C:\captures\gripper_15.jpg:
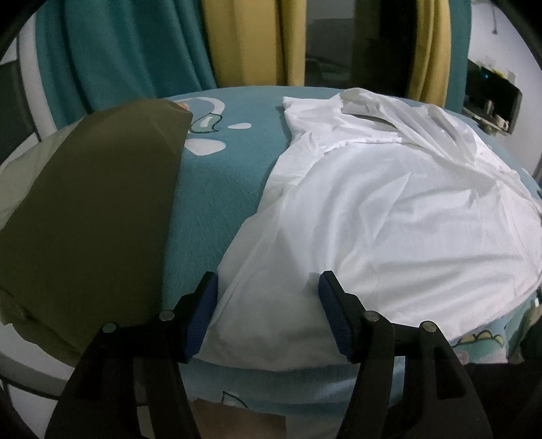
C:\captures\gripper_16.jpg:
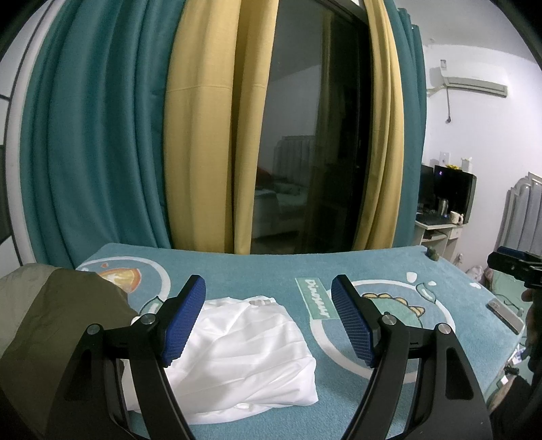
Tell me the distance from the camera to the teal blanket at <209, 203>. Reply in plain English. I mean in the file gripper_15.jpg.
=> 172 millimeters.
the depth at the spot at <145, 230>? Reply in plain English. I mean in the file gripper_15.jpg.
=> 130 millimeters or so.
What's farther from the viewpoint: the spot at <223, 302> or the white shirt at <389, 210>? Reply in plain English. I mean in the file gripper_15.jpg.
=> The white shirt at <389, 210>.
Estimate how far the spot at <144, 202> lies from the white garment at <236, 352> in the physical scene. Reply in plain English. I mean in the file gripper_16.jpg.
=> ~454 millimeters
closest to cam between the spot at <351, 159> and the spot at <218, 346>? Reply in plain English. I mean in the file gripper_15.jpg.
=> The spot at <218, 346> sits closer.
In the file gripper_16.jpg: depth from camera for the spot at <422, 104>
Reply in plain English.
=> 1119 millimeters or so.
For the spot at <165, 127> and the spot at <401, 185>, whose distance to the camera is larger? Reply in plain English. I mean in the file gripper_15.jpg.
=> I think the spot at <165, 127>.
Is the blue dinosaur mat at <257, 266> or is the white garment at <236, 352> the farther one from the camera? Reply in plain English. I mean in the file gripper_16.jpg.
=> The blue dinosaur mat is further away.
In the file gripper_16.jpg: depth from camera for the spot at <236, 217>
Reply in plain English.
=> Close to 581 millimeters.
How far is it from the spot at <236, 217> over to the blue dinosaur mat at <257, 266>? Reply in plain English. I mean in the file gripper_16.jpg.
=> Around 152 millimeters, point to point.
